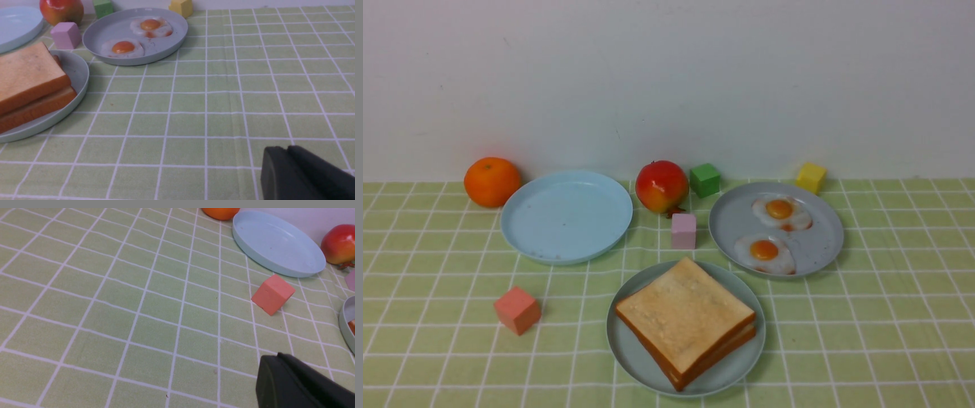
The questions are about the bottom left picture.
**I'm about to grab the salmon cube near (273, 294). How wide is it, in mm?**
roughly 37 millimetres

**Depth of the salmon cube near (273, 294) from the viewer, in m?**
roughly 0.312 metres

